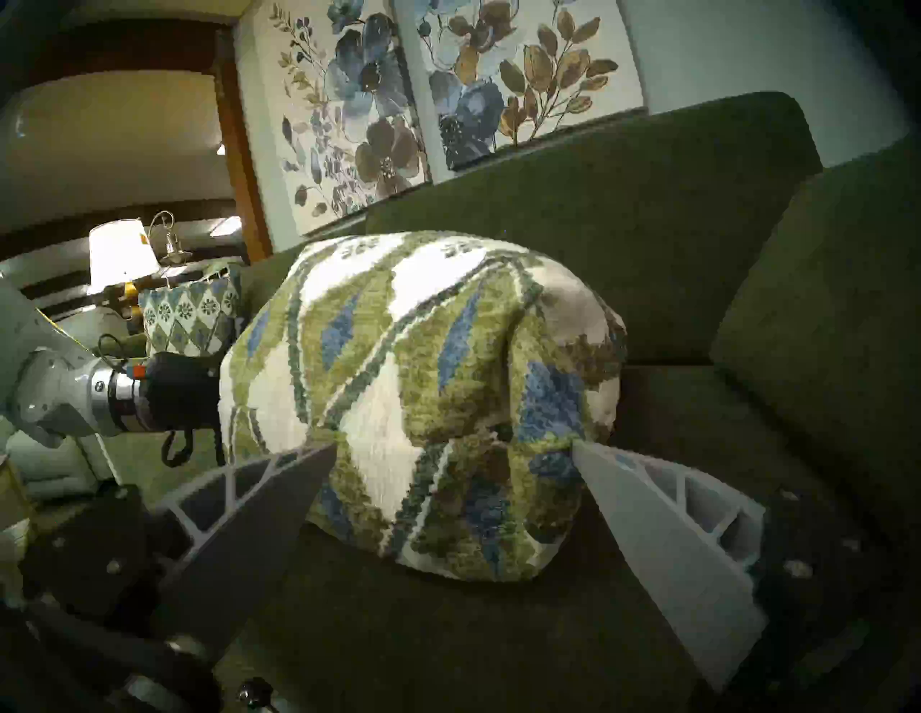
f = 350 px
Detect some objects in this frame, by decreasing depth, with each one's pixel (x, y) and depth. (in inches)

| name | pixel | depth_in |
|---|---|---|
| floral canvas painting | [348, 138] | 50.8 |
| floral canvas painting | [501, 73] | 36.1 |

